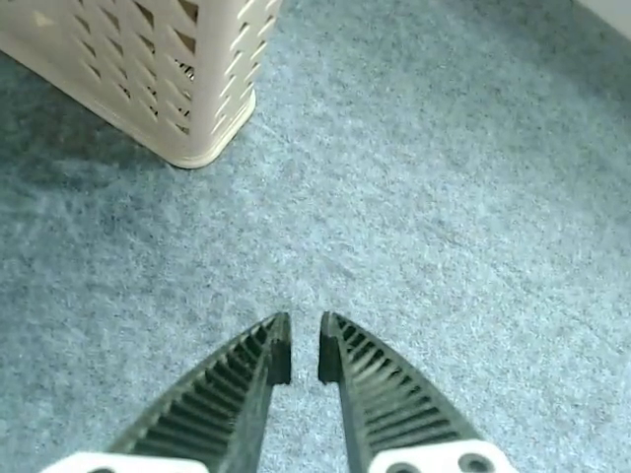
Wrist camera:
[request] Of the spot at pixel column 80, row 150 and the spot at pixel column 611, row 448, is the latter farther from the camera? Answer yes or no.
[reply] yes
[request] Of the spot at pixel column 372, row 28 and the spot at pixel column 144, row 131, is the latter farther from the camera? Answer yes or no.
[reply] no
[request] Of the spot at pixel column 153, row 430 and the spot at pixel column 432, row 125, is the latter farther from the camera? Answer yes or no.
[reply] yes
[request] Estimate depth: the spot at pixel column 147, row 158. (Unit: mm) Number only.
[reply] 241
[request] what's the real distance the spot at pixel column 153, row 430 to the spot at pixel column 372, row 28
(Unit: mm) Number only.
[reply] 301
